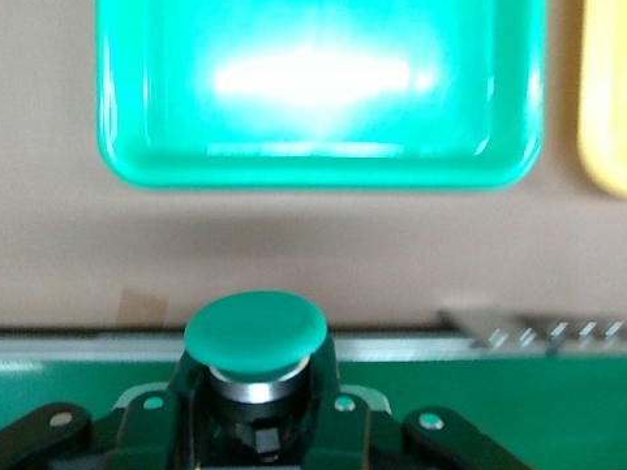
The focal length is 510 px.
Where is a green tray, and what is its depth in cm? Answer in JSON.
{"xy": [310, 29], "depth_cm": 30.3}
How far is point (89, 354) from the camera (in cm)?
24.8
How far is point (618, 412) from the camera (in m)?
0.25
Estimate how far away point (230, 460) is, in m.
0.12
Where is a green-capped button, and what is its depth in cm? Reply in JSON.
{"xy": [256, 332], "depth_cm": 13.4}
